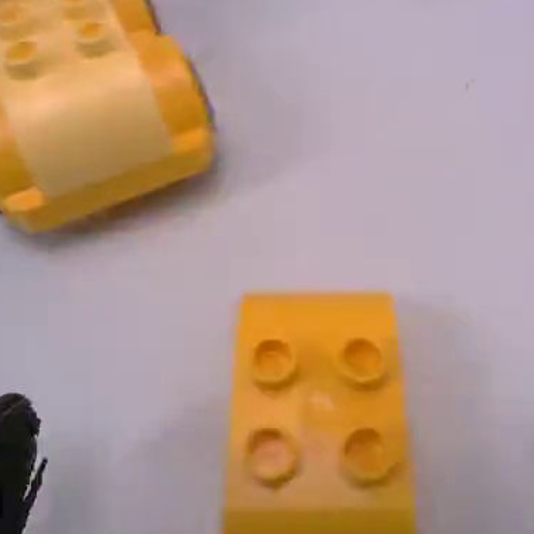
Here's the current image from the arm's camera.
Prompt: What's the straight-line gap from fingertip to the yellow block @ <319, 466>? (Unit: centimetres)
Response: 0.8 cm

